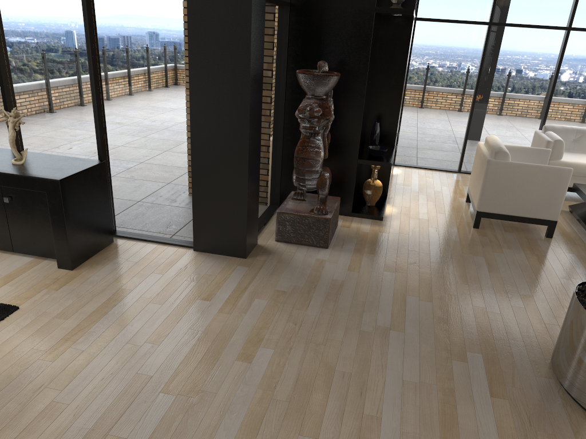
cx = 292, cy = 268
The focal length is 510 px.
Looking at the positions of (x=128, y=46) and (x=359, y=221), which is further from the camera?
(x=359, y=221)

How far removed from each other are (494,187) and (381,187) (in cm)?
118

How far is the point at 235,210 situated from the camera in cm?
423

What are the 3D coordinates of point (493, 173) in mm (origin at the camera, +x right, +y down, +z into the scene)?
(2048, -968, 5174)

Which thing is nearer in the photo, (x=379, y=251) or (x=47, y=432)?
(x=47, y=432)

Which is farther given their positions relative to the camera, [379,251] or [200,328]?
[379,251]

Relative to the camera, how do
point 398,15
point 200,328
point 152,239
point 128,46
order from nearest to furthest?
1. point 200,328
2. point 128,46
3. point 152,239
4. point 398,15

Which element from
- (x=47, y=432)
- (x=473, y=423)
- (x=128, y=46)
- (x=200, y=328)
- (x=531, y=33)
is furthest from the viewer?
(x=531, y=33)

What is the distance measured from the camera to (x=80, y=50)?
13.3 feet

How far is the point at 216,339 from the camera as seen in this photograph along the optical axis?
3264 millimetres

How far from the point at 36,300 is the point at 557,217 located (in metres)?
4.88

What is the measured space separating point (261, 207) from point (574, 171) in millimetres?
4128

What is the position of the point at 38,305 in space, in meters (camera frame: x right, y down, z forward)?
(-1.77, 0.26, 3.51)

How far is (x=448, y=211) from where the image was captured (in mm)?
5909

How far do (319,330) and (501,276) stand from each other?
6.32ft

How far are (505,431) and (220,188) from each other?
2749 millimetres

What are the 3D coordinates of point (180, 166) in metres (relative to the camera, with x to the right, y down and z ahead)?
(-0.95, -0.86, 4.28)

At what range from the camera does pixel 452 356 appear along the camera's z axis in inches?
128

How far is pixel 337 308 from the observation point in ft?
12.2

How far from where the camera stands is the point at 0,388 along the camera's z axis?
8.95 ft

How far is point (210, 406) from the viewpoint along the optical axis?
8.87ft

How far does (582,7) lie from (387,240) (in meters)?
4.39

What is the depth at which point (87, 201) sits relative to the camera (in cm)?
406
